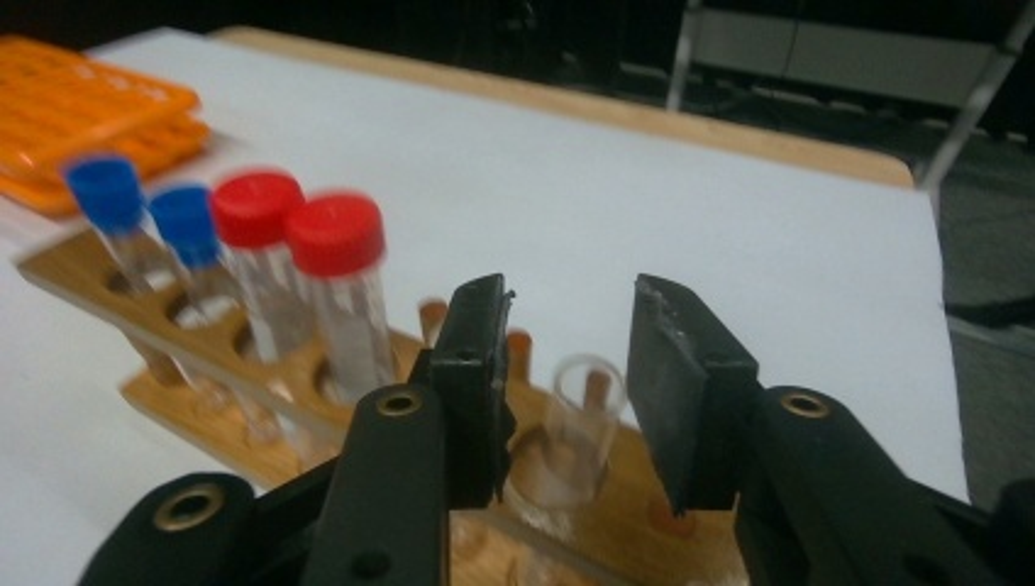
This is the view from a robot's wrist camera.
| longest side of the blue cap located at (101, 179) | 2.2 centimeters |
